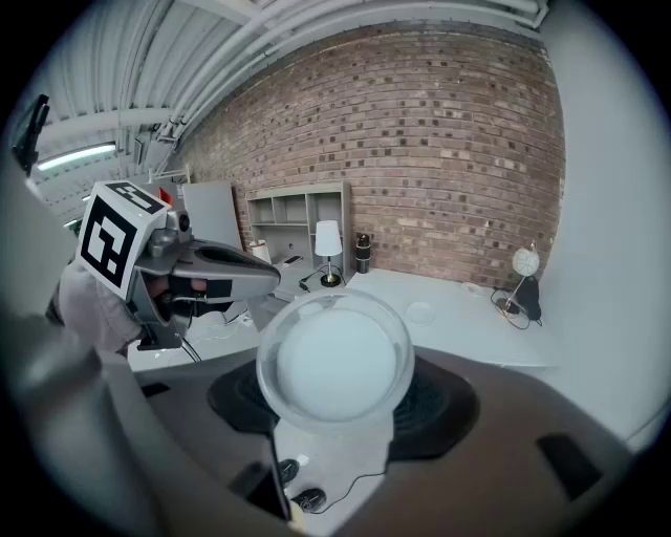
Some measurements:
The point at (481, 290) and the point at (241, 281): which of them is farther from the lens? Answer in JSON.
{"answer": "point at (481, 290)"}
Distance of the point at (223, 210) from camera < 66 cm? Answer in JSON.
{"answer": false}
Which of the two, the point at (451, 170) or the point at (236, 211), is further from the camera? Answer in JSON.
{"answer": "point at (236, 211)"}
Depth reading at the point at (368, 252) in centimetres? Answer in JSON.
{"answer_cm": 99.3}
